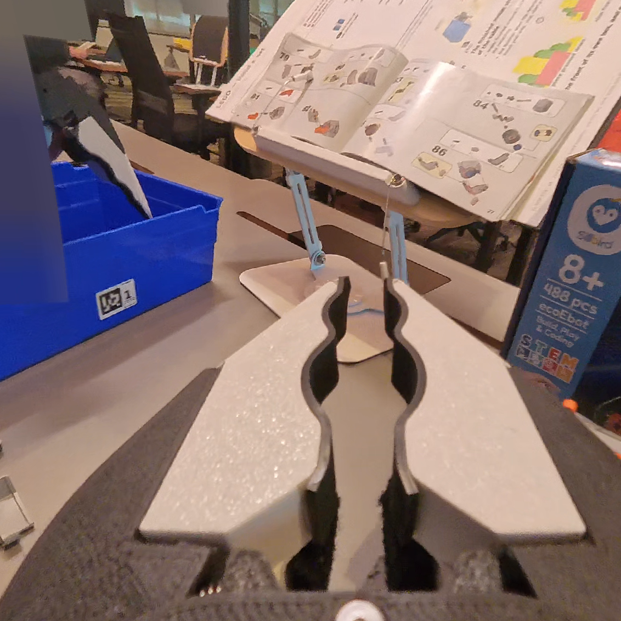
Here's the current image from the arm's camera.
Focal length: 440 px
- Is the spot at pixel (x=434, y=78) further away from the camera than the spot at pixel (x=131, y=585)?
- Yes
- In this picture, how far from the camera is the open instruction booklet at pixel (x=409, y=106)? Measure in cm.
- That's 39.5 cm.
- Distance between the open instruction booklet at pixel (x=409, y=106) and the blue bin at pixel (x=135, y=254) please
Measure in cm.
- About 29.0 cm.
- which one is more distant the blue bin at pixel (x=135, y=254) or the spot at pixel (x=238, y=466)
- The blue bin at pixel (x=135, y=254), it's more distant.
